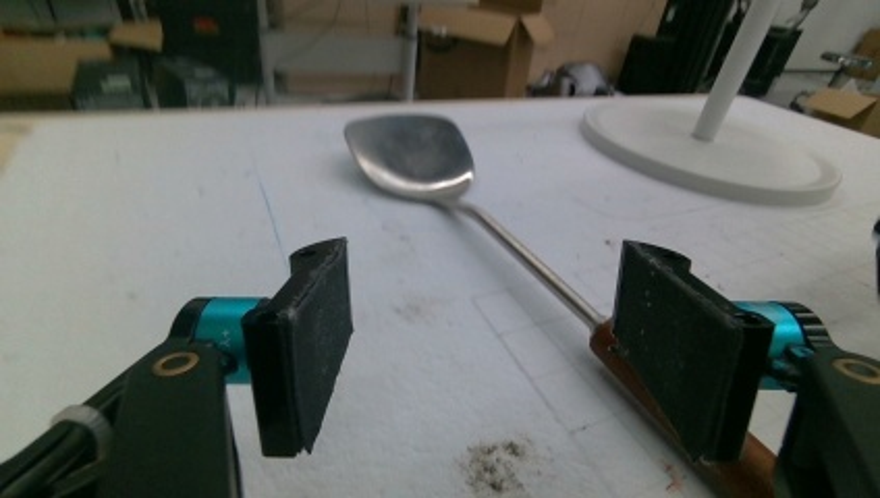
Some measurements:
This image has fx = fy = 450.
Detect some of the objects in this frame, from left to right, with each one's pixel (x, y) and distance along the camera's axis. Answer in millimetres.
brown cardboard box: [34, 73]; 1796 mm
brown cardboard box: [465, 52]; 2252 mm
white round stand: [650, 137]; 383 mm

